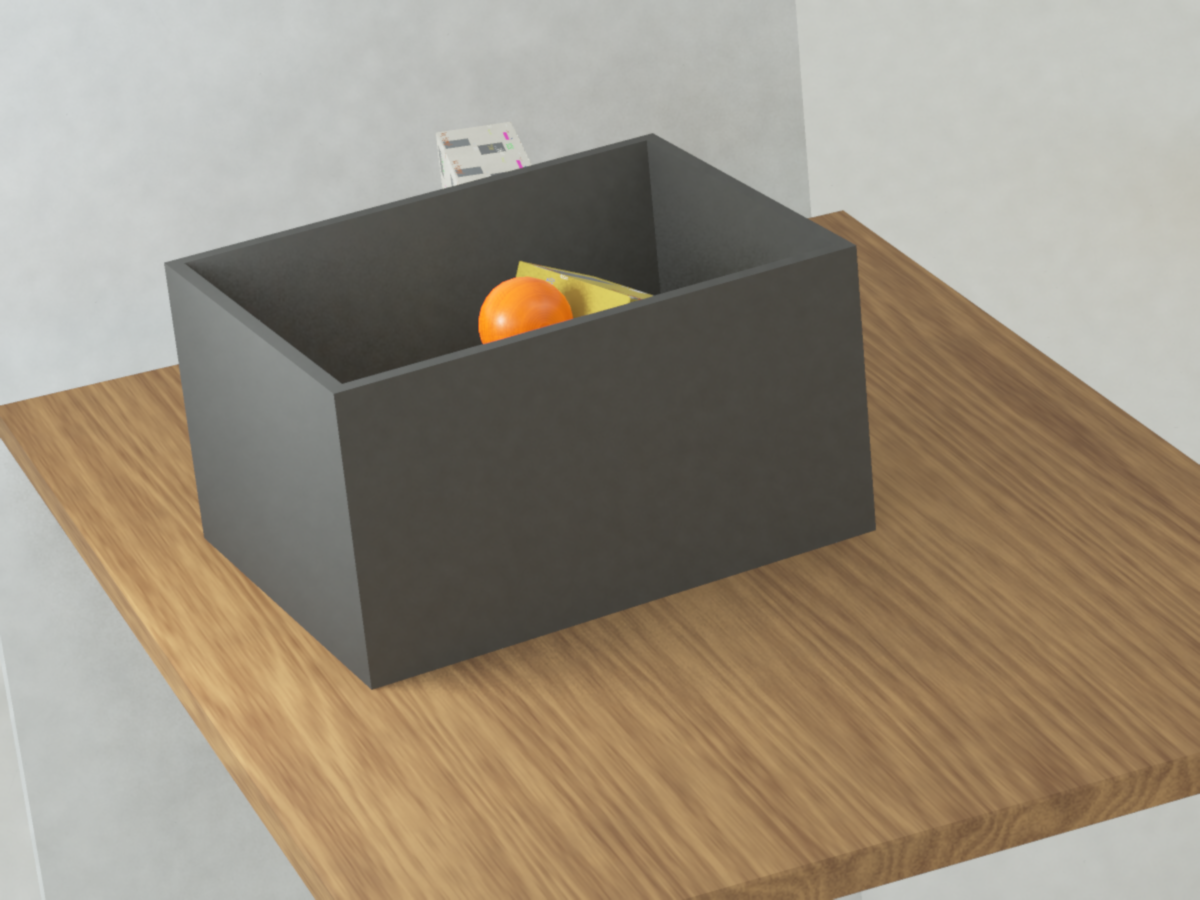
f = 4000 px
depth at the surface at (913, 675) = 2.7 m
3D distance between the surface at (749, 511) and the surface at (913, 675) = 0.2 m
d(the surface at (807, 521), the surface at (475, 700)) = 0.3 m
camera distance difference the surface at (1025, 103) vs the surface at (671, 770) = 3.9 m
